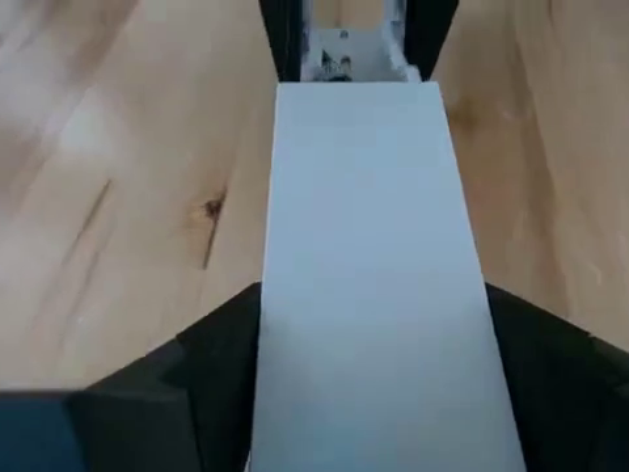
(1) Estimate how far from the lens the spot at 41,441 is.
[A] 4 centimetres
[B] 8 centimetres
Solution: A
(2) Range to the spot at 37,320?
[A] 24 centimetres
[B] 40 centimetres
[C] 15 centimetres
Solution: C
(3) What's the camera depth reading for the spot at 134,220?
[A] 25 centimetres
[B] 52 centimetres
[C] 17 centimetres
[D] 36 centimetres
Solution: C
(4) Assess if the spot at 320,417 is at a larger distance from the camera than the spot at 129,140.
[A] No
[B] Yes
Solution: A
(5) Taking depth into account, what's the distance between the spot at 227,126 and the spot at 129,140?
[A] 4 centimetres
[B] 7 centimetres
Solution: A
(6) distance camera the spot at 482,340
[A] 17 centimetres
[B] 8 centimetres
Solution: B
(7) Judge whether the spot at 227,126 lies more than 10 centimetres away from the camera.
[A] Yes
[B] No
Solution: A
